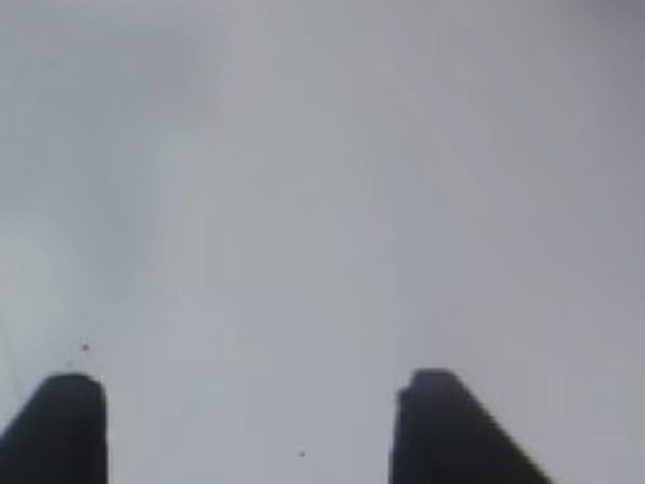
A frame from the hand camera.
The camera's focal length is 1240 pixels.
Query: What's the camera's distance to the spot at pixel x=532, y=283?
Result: 27.4 cm
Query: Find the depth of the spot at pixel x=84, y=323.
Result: 26.8 cm
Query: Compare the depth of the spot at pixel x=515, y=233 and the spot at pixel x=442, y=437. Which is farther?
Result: the spot at pixel x=515, y=233
